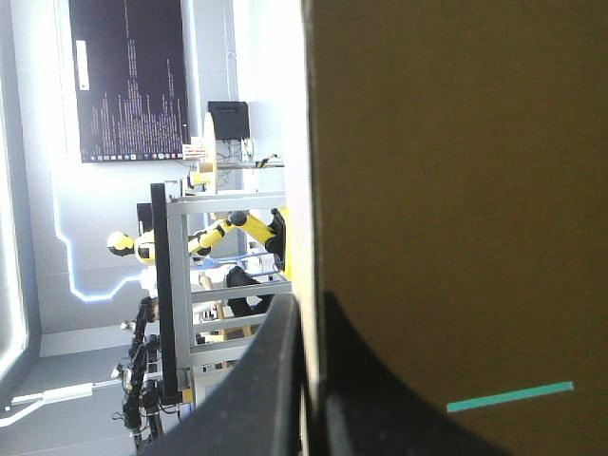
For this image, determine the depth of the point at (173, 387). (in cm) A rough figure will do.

The camera is 184 centimeters from the point at (173, 387).

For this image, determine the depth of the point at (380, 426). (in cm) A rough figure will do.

The camera is 6 centimeters from the point at (380, 426).

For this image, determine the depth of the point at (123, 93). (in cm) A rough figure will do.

The camera is 530 centimeters from the point at (123, 93).

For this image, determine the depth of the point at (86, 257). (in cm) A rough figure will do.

The camera is 534 centimeters from the point at (86, 257).

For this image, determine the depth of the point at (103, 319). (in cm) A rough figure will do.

The camera is 545 centimeters from the point at (103, 319).

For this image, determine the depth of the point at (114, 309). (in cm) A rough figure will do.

The camera is 547 centimeters from the point at (114, 309).

